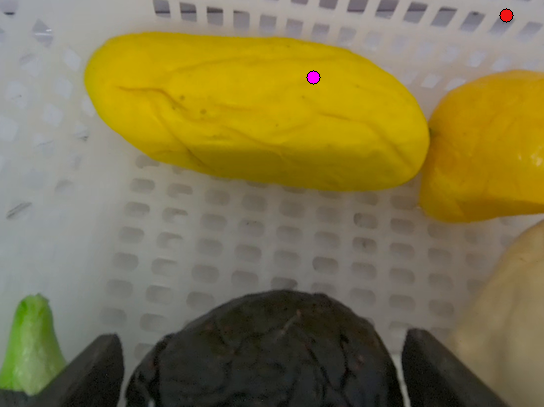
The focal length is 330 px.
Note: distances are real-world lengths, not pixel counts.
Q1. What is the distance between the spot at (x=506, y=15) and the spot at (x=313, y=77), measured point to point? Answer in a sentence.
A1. The real-world distance between the spot at (x=506, y=15) and the spot at (x=313, y=77) is approximately 75mm.

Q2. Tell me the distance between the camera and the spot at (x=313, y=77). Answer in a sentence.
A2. By my estimate, the spot at (x=313, y=77) is 100mm from the camera.

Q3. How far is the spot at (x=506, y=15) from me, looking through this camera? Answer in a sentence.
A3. Measured from the camera, the spot at (x=506, y=15) is 113mm away.

